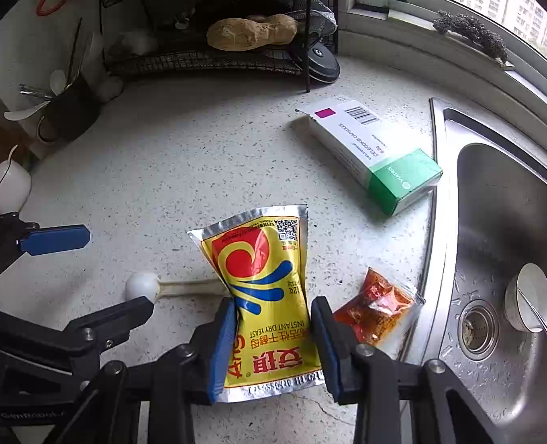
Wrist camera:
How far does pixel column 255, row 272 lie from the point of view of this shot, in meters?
0.117 metres or so.

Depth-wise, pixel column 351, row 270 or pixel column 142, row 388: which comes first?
Should be pixel column 142, row 388.

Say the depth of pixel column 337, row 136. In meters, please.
Approximately 0.197 metres.

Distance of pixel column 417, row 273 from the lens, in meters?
It's roughly 0.159 metres from the lens.

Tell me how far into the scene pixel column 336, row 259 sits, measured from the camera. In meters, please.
Maybe 0.168 metres.

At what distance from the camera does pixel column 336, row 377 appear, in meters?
0.064 metres, roughly.

